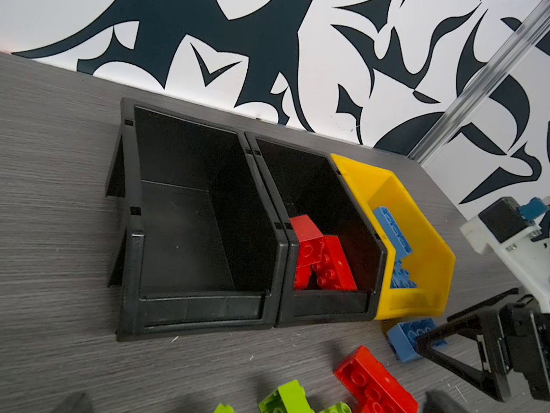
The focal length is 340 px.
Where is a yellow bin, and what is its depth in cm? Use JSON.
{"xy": [375, 186], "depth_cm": 48.1}
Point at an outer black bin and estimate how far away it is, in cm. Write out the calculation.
Position in the image: (199, 265)
Endpoints: (193, 121), (201, 330)
Span in pixels = sqrt((201 - 193)^2 + (330 - 121)^2) = 209 px
Physical span ≈ 18.2 cm
Distance = focal length * physical span / span in pixels = 340 * 18.2 / 209 = 29.6 cm
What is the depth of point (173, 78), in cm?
52.7
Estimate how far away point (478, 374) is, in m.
0.29
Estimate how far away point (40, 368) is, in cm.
21.2
